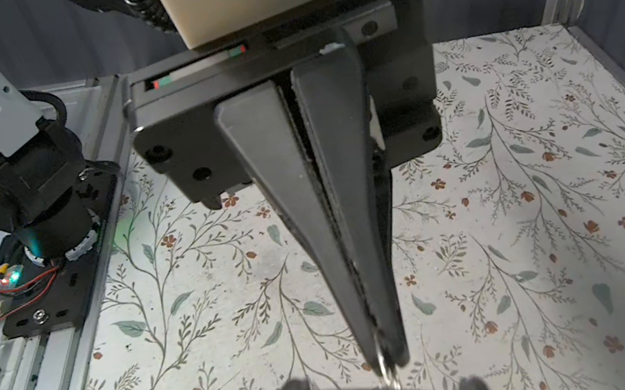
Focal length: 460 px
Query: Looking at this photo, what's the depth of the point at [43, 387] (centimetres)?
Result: Roughly 47.2 cm.
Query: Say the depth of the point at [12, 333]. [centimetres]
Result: Close to 50.1 cm.
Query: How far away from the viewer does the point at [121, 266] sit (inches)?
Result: The depth is 21.3 in.
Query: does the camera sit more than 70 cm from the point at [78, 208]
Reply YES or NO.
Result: NO
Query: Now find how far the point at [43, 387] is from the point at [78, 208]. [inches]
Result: 6.2 in
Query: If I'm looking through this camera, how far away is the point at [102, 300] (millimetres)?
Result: Approximately 517 mm.
